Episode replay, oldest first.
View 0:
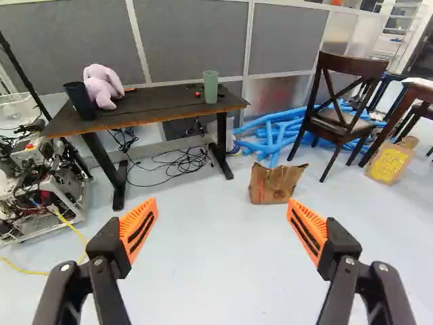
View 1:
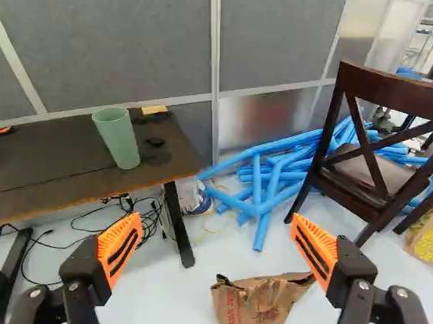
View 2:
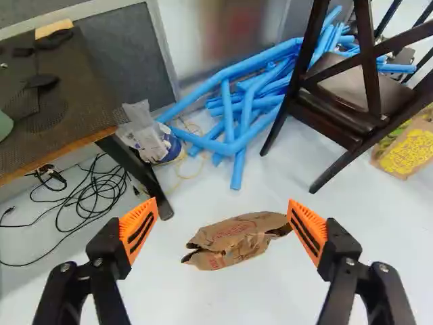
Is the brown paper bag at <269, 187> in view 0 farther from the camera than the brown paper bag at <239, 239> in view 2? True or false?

True.

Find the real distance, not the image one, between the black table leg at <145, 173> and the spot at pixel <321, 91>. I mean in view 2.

0.787 meters.

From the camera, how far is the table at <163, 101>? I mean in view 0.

1.030 meters.

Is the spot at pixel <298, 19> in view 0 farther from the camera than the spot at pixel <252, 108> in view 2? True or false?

True.

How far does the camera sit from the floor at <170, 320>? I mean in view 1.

0.748 meters.

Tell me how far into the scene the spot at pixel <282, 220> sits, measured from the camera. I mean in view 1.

1.190 meters.

